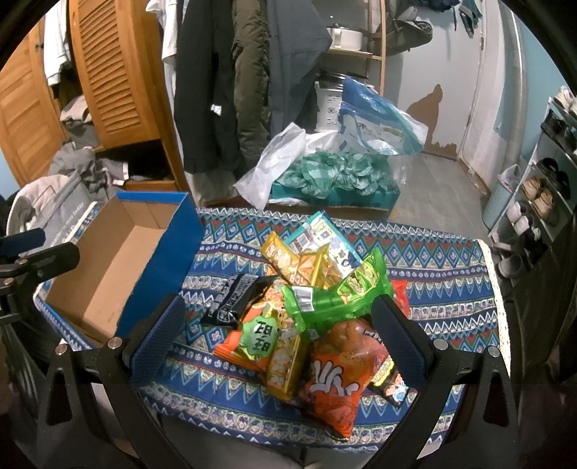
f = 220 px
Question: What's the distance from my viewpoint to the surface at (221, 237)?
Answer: 43.5 cm

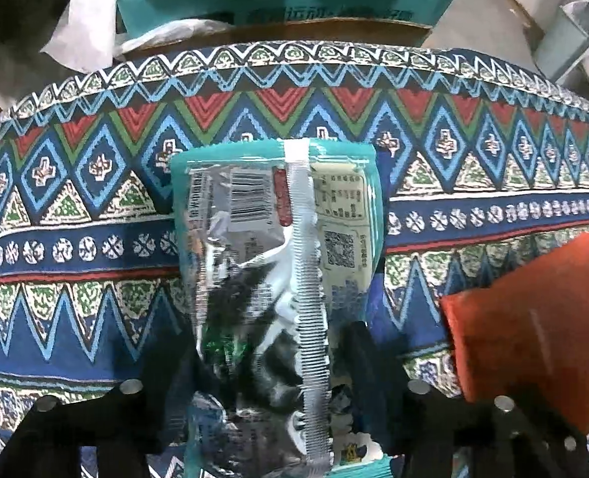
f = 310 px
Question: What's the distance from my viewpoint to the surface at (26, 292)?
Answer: 10.3 cm

